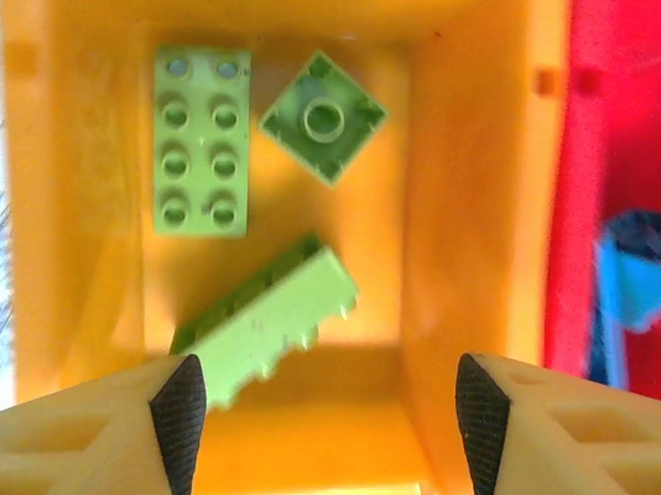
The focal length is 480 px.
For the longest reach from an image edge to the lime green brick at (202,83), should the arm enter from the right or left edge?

right

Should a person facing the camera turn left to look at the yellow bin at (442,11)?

yes

